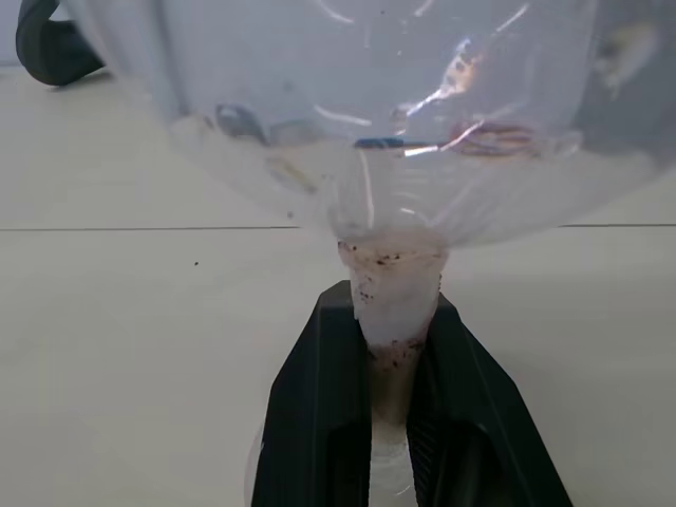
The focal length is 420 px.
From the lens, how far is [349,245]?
0.06 m

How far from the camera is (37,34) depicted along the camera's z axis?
416 millimetres

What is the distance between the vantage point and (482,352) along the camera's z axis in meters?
0.07

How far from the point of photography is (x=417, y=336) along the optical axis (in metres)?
0.07

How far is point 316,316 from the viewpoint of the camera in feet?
0.24

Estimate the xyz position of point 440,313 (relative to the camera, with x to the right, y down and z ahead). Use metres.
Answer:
(0.019, 0.011, 0.074)

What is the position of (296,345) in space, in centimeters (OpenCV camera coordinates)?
(-0.6, 1.6, 6.9)

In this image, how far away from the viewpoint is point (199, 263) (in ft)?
0.68

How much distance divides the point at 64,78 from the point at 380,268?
21.07 inches

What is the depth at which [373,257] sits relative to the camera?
59 millimetres

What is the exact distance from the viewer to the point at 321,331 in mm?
68
